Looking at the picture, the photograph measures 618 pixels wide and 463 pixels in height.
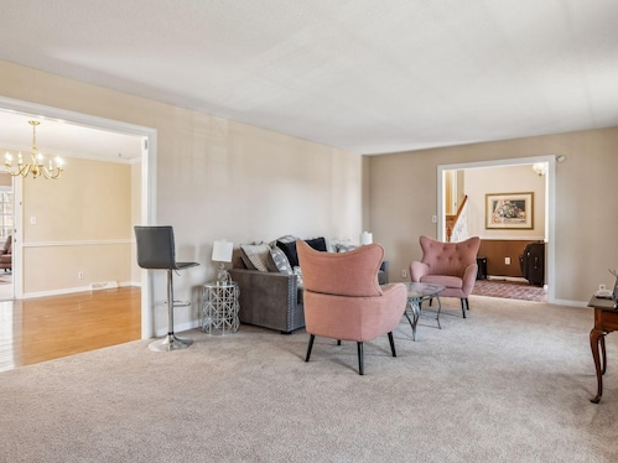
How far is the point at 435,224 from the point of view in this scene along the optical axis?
6.72 meters

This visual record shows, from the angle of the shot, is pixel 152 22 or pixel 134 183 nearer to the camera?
pixel 152 22

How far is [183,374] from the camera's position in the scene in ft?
10.0

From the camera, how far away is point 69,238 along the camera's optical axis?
701cm

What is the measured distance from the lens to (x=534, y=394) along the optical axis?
2617mm

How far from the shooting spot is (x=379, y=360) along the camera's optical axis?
3290 mm

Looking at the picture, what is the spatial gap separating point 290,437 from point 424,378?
1227 millimetres

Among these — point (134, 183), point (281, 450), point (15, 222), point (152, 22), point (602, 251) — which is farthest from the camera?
point (134, 183)

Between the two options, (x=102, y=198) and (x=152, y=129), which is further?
(x=102, y=198)

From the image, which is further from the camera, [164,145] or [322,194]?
[322,194]

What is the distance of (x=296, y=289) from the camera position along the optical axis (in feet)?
13.7

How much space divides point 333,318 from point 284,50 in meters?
2.02

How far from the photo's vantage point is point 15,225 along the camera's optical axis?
6397 mm

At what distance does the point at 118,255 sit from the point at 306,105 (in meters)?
5.26

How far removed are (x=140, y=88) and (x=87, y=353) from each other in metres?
2.43

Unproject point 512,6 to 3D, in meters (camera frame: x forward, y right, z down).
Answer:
(2.33, 1.17, -1.30)

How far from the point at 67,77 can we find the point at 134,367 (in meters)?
2.50

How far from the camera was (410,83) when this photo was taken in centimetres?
362

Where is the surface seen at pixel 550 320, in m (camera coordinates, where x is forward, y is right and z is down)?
(4.65, 2.79, 1.02)

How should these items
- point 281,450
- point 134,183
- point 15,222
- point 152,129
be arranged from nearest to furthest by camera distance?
point 281,450 → point 152,129 → point 15,222 → point 134,183

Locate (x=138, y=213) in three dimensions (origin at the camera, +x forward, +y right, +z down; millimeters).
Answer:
(7939, -3314, -349)

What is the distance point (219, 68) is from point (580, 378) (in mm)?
3588

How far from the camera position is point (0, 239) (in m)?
9.96
